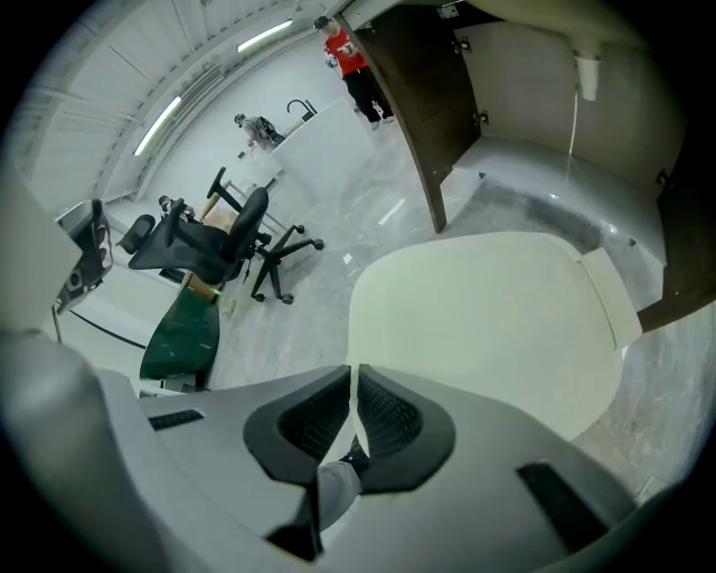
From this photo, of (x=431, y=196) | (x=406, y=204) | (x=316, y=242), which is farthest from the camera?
(x=316, y=242)

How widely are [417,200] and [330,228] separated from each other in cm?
59.0

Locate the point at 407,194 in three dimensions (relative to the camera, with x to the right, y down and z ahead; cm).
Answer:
(27.2, -49.0, 85.9)

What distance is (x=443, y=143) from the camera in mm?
407

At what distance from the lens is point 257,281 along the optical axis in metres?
1.118

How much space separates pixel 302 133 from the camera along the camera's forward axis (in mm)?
1007

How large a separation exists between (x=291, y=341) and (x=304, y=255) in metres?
0.583

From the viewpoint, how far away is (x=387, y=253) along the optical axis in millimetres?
755

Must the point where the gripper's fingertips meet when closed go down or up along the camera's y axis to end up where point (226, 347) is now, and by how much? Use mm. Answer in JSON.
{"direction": "down", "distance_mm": 545}

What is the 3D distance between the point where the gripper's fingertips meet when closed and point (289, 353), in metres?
0.857

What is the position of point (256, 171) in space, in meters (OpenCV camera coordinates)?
(-2.475, -2.676, 3.294)

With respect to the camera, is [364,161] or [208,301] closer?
[364,161]

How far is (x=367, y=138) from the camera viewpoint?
1.253 meters

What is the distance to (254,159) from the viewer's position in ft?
10.158

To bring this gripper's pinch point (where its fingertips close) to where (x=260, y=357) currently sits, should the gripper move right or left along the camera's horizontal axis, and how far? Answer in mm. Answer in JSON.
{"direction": "left", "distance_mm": 622}

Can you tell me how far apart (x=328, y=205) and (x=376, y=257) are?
0.808 metres

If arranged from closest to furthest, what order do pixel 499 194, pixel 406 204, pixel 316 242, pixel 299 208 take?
pixel 499 194 < pixel 406 204 < pixel 316 242 < pixel 299 208

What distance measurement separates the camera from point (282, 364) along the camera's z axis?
80.9cm

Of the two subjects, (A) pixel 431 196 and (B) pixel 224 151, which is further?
(B) pixel 224 151

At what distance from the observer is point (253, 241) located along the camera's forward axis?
917 mm

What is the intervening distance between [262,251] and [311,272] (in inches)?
16.14

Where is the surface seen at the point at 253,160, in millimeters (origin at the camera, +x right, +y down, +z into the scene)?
(-2498, -2881, 3098)

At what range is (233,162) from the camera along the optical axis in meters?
2.879

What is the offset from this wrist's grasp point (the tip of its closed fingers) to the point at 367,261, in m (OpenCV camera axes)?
(0.048, -0.152, 0.694)

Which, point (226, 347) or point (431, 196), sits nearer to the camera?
point (431, 196)

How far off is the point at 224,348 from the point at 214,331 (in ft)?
1.089

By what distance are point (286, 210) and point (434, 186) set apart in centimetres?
184.7
